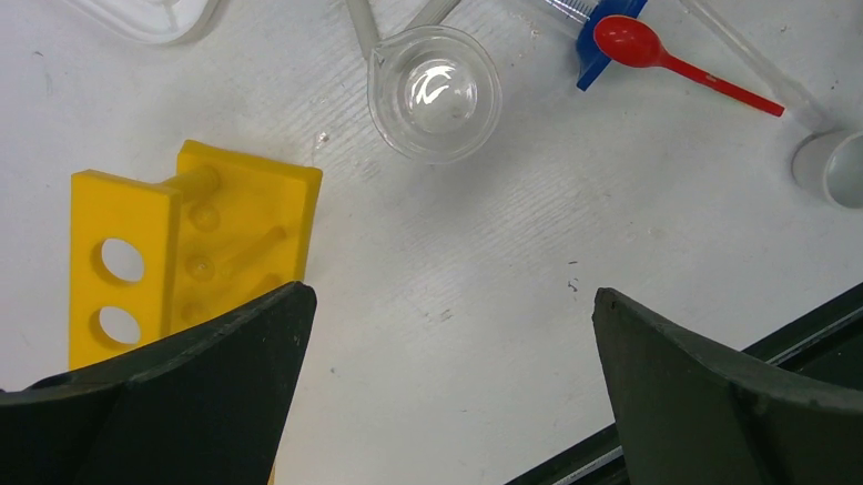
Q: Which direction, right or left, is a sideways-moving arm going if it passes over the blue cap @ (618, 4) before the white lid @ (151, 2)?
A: Left
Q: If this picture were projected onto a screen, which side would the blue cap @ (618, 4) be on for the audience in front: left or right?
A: Right
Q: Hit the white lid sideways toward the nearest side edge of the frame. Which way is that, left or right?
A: Left
